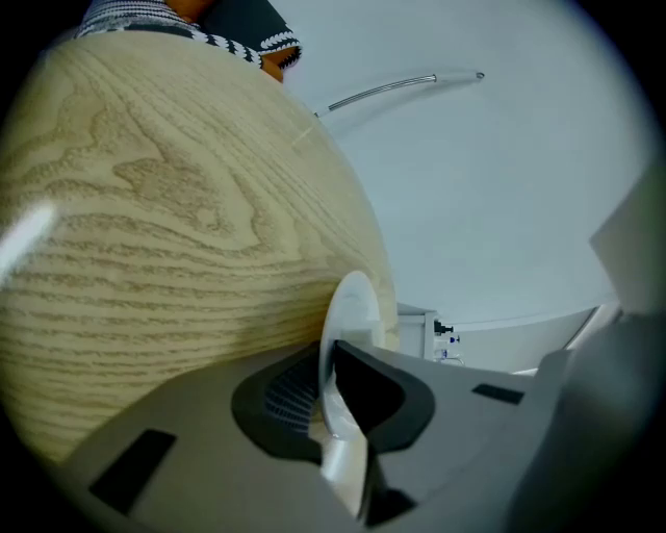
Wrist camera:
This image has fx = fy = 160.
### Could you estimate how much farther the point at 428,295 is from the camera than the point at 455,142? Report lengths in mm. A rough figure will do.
403 millimeters

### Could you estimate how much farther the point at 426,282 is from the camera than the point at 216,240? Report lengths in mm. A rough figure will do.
639 millimeters

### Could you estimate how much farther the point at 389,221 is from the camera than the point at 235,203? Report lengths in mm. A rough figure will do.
525 millimeters

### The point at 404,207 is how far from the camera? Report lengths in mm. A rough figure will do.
537 millimeters

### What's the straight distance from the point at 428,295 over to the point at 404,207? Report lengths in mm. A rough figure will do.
480 millimeters

